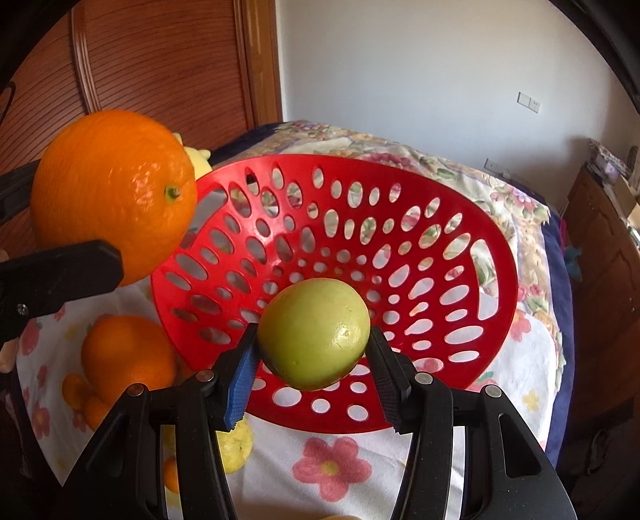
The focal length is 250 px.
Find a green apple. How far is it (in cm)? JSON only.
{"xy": [314, 334], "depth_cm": 8.5}
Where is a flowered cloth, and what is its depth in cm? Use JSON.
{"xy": [331, 468], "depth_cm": 13.4}
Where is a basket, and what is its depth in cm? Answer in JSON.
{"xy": [400, 208], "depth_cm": 21.8}
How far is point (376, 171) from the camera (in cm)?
22.8
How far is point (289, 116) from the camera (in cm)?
195.6
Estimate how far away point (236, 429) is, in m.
0.122
